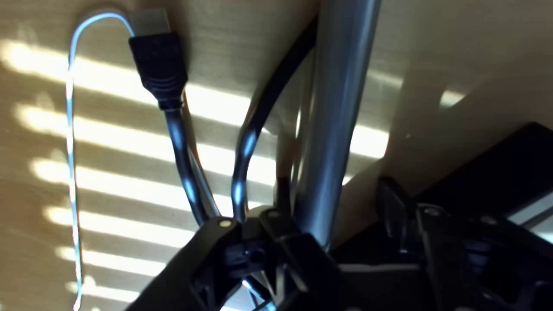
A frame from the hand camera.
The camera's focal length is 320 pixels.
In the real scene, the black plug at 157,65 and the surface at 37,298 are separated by 184 millimetres, point to point.
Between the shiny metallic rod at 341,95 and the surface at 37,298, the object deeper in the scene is the surface at 37,298.
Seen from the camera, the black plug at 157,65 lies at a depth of 131 millimetres.
